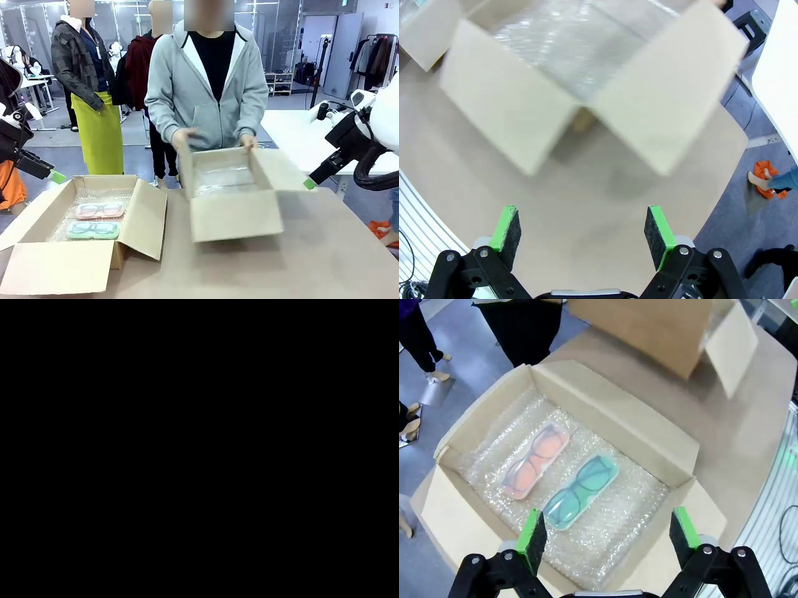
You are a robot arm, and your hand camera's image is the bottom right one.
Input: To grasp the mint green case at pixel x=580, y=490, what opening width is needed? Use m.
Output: Roughly 0.050m.
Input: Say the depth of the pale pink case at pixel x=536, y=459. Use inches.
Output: The camera is 17.0in from the pale pink case at pixel x=536, y=459.
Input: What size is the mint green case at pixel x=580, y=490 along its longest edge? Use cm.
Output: Roughly 15.7cm at its longest.
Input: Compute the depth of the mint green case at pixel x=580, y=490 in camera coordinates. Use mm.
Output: It's roughly 381mm from the lens.
